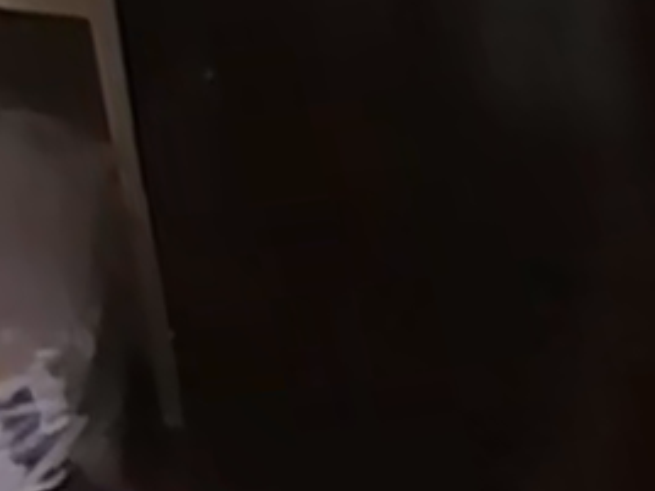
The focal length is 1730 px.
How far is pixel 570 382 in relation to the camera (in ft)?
3.027

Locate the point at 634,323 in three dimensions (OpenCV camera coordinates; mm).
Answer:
(156, 40, 885)

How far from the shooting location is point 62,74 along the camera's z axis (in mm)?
1029

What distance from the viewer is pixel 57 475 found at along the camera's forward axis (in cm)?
104.5

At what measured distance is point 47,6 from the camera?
39.15 inches

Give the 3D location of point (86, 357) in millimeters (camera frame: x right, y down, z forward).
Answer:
(-146, 68, 1044)

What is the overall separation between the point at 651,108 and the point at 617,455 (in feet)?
0.832

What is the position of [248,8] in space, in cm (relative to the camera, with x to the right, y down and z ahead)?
(-3.5, -10.4, 75.4)

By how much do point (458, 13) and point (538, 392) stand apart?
0.277 metres

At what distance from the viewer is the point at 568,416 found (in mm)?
937

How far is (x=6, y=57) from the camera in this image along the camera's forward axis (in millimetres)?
1031

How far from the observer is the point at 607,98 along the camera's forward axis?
0.762 meters

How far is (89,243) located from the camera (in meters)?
1.028

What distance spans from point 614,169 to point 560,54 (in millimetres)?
89

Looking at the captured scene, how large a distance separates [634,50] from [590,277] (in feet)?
0.568

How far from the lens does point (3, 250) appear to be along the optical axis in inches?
39.47
